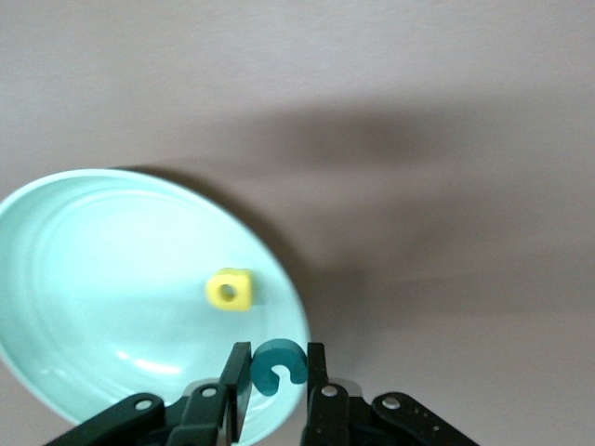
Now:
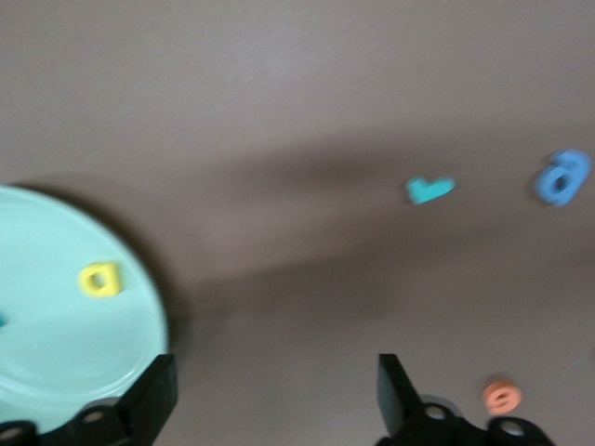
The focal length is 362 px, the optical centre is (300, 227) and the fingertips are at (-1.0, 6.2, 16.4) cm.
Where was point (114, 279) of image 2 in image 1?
[249, 293]
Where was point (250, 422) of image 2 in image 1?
out of view
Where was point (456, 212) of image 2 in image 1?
out of view
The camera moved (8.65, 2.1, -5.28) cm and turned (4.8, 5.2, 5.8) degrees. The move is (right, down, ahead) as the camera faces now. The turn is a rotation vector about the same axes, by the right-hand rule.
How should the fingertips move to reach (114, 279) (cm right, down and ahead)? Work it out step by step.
In image 1: (249, 293)
Lens distortion: small
With the camera's turn undone = (249, 293) rotated by (-4.8, -5.2, -5.8) degrees = (222, 333)
Shift in x = 222 − 114 = 108 px
Pixels from centre = 222 − 300 = -78 px
Depth = (focal length × move right − pixels from centre × move ahead) ÷ shift = (362 × 8.65 − (-78) × (-5.28)) ÷ 108 = (3131.3 − 411.84) ÷ 108 = 2719.46 ÷ 108 = 25.2 cm
Right of the camera ≈ -13.1 cm
Down from the camera ≈ 3.7 cm
From the fingertips = (right, down, depth) − fingertips = (-13.1, 3.7, 25.2) − (-1.0, 6.2, 16.4) = (-12.1, -2.5, 8.8) cm
Between the fingers? no
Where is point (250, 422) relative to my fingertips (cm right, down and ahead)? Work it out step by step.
In image 1: out of view, so can't triangulate
Depth by eye ≈ 29.9 cm
Right of the camera ≈ -4.2 cm
Down from the camera ≈ 16.3 cm
From the fingertips = (right, down, depth) − fingertips = (-4.2, 16.3, 29.9) − (-1.0, 6.2, 16.4) = (-3.2, 10.1, 13.5) cm
Between the fingers? no
